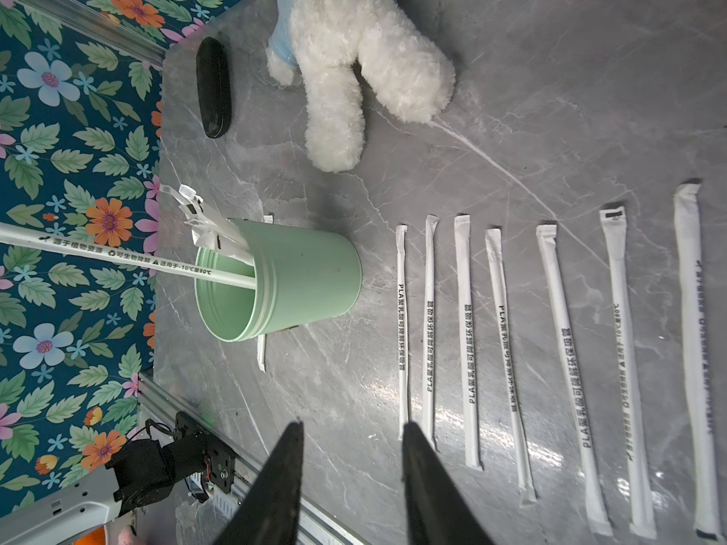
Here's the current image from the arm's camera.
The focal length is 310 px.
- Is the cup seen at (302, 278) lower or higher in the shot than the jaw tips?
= higher
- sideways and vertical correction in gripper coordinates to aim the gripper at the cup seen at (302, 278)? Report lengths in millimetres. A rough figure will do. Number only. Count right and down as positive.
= (-41, 55)
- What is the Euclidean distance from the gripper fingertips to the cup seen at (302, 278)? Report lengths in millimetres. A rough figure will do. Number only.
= 210
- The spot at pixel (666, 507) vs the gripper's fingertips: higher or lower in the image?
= lower
